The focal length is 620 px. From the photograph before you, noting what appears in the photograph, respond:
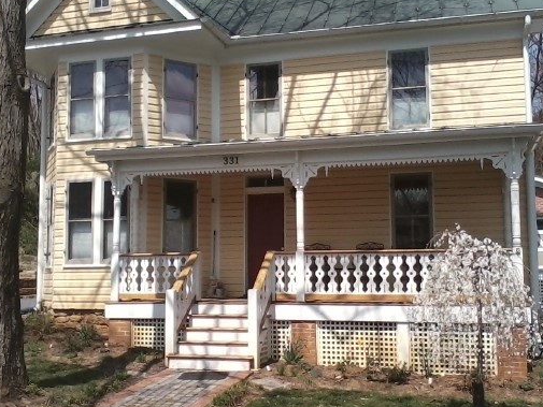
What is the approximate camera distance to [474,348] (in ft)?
32.9

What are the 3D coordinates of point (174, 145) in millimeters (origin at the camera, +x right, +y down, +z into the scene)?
(-1886, -1131, 12044)

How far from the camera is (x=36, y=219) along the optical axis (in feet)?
92.7

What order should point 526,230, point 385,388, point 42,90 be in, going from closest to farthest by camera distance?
point 385,388
point 526,230
point 42,90

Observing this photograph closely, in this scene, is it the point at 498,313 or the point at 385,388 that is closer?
the point at 498,313

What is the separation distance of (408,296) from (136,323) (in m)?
5.05

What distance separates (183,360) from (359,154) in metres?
4.66

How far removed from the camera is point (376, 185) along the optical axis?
13.2 m

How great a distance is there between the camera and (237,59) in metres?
13.9

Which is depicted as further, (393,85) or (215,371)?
(393,85)

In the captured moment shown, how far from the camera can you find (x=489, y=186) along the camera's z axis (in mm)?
12557

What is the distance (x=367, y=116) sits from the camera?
1320 cm

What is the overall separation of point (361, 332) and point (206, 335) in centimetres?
263

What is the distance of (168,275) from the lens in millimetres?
11593

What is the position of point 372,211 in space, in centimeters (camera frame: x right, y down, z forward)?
(214, 16, 1313)

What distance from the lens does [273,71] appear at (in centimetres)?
1389

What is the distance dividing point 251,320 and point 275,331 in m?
0.94

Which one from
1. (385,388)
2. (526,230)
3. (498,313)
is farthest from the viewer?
(526,230)

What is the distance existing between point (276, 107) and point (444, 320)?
7.55 m

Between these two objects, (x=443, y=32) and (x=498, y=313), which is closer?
(x=498, y=313)

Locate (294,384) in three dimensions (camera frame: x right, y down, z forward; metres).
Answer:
(0.34, 2.71, 9.20)

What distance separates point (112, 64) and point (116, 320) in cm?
554

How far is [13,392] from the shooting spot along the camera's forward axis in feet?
26.3
